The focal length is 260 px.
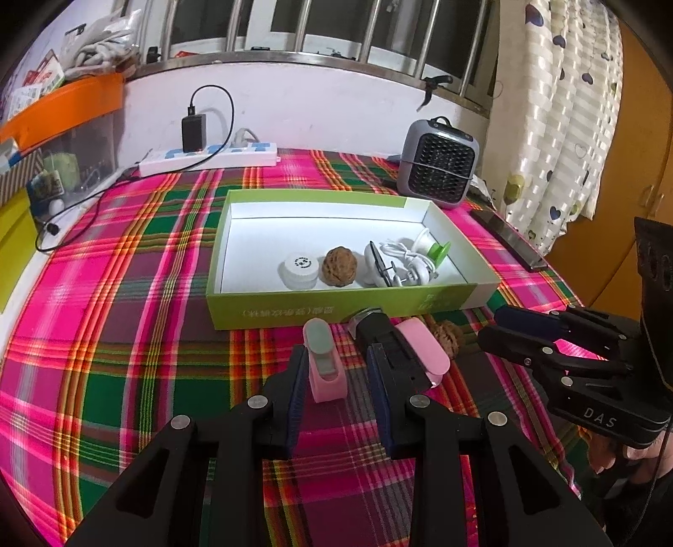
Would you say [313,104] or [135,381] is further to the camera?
[313,104]

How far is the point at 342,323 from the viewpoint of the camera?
0.600ft

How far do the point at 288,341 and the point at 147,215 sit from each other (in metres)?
0.243

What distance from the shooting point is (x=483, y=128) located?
52.5 cm

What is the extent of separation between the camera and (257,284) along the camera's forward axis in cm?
19.5

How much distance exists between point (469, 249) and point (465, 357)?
0.386 ft

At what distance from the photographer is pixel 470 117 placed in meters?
0.502

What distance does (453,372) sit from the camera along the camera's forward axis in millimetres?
168

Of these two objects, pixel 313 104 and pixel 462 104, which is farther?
pixel 462 104

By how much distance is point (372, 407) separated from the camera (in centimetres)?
14.2

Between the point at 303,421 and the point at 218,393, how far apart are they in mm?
52

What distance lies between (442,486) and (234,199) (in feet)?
0.879

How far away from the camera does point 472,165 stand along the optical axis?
0.322m

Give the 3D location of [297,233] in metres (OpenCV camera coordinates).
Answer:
(-0.039, -0.051, 0.251)

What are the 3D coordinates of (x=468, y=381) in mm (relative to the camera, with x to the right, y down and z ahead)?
(97, 71, 164)

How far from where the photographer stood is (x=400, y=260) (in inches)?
9.80

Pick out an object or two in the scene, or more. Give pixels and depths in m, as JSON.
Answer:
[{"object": "walnut", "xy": [338, 267], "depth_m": 0.191}, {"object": "power strip", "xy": [238, 158], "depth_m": 0.365}, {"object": "pink holder", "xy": [324, 361], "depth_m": 0.138}, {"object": "small grey fan", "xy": [437, 164], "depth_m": 0.330}, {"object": "white round cap", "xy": [300, 269], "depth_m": 0.188}]

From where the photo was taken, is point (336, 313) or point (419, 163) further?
point (419, 163)
